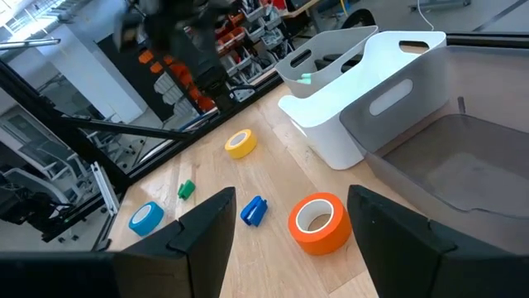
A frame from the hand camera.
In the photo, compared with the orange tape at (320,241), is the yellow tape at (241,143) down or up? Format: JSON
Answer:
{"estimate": "up"}
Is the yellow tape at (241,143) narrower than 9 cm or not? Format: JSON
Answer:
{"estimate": true}
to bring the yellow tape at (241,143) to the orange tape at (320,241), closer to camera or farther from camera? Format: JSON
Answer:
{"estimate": "closer"}
